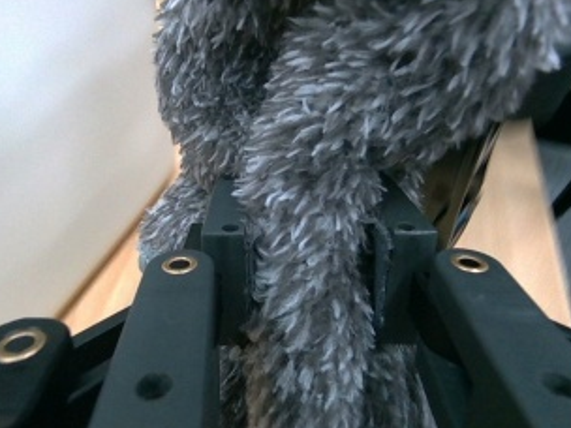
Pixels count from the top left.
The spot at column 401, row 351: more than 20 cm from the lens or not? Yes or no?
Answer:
No
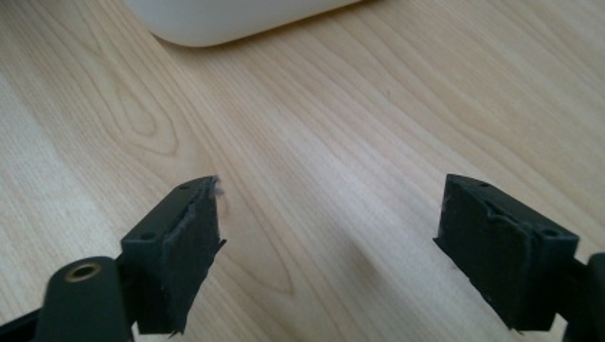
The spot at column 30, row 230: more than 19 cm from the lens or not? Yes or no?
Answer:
No
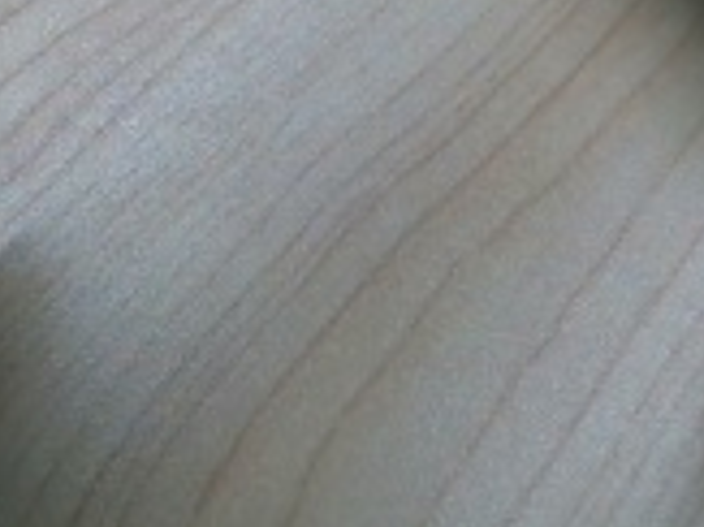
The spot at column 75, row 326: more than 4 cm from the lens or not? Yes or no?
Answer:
Yes
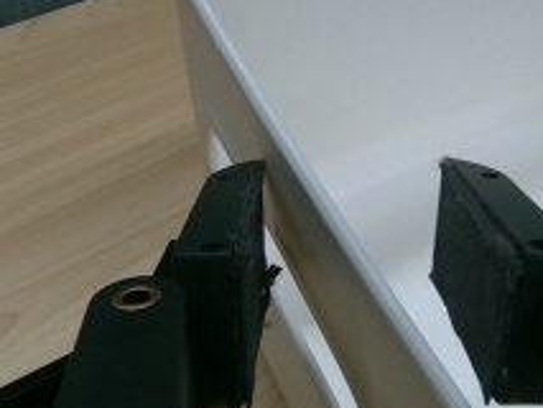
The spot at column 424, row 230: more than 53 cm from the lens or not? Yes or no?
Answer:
No
